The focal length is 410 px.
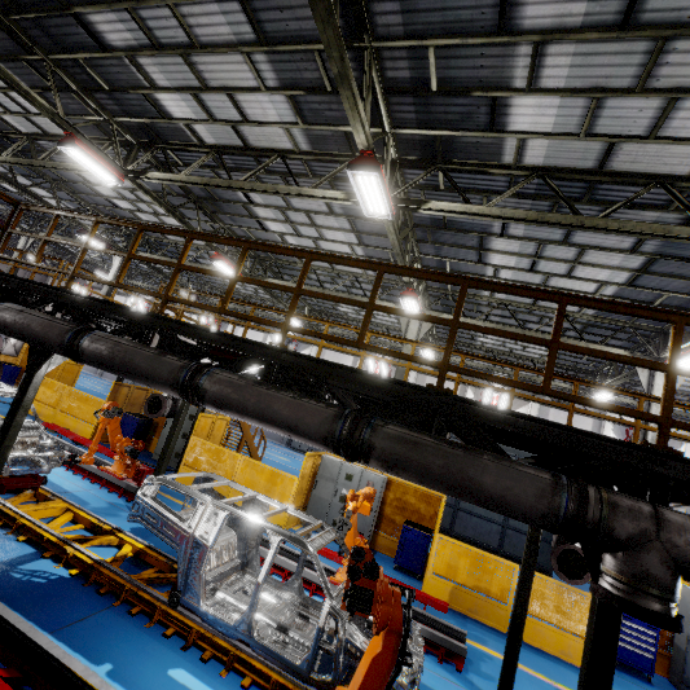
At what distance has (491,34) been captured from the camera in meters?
5.57

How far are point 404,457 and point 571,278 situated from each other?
10.3m

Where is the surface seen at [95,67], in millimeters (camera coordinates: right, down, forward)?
(-5553, -6164, 8517)

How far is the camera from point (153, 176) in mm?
10579

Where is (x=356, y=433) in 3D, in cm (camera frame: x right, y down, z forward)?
(10, 85, 414)

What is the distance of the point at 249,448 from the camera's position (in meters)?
18.6

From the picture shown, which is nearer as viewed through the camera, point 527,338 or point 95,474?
point 527,338

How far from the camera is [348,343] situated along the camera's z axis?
496 centimetres

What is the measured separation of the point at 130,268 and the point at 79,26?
24974mm

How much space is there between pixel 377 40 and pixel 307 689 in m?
9.08

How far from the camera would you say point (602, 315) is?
46.0ft

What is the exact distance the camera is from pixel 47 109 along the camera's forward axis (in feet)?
28.6

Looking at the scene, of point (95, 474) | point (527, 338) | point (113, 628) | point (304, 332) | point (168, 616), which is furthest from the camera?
point (95, 474)

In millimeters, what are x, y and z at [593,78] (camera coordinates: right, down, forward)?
(3538, -3824, 5881)

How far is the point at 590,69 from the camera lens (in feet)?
18.9

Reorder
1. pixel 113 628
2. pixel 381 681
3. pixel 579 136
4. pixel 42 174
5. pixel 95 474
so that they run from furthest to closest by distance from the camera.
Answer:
pixel 42 174, pixel 95 474, pixel 579 136, pixel 113 628, pixel 381 681

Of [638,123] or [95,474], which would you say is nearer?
[638,123]

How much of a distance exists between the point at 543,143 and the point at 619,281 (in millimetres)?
5974

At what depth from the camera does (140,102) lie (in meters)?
9.34

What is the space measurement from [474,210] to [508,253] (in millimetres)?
4023

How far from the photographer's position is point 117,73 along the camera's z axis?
27.9 feet

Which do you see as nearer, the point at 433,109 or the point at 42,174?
the point at 433,109

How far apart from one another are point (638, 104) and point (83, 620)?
10.7 meters
